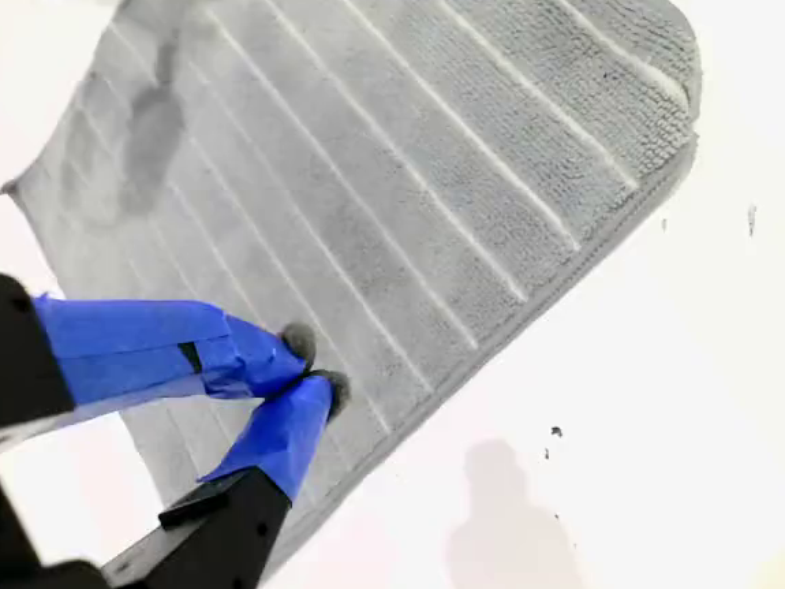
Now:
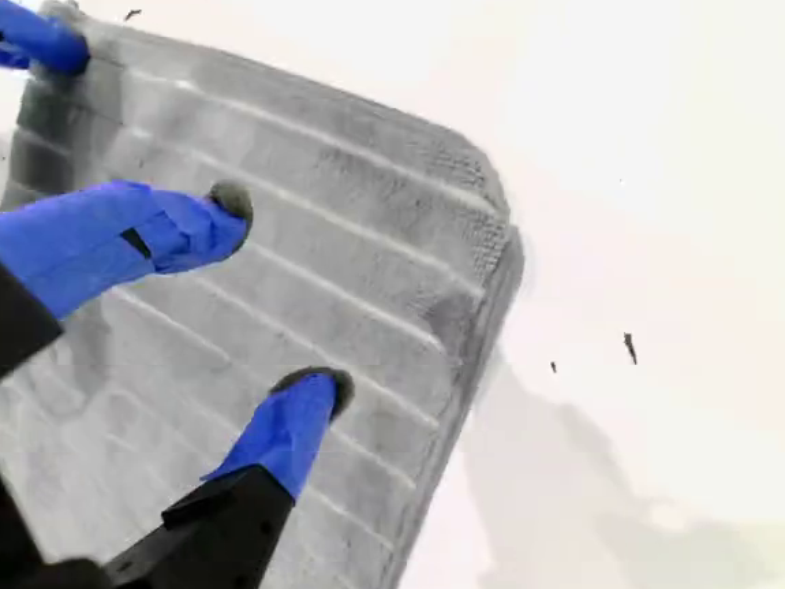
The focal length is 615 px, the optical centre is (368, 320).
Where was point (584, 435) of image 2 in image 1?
[688, 323]
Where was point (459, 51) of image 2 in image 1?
out of view
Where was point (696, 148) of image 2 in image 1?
out of view
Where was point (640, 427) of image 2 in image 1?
[750, 326]
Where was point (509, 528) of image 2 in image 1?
[577, 393]
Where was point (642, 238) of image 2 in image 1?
out of view
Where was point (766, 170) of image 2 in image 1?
out of view
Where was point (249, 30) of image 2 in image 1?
out of view
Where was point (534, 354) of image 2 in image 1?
[666, 234]
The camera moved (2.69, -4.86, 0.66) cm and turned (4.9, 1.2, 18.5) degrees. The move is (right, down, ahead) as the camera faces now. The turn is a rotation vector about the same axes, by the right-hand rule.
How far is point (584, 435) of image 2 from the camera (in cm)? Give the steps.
In image 1: (688, 323)
Lens distortion: small
Corrected for the turn = (688, 323) rotated by (-4.9, -1.2, -18.5) degrees = (664, 276)
Parallax in y = 276 - 435 = -159 px
Pixels from centre = 276 - 320 = -44 px
Depth = (focal length * move down - pixels from centre * move ahead) / parallax = (615 * (-4.86) - (-44) * 0.66) / (-159) = (-2988.9 - (-29.04)) / (-159) = -2959.86 / (-159) = 18.6 cm
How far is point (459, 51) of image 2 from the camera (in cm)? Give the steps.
In image 1: out of view, so can't triangulate
Estimated depth: about 19.3 cm
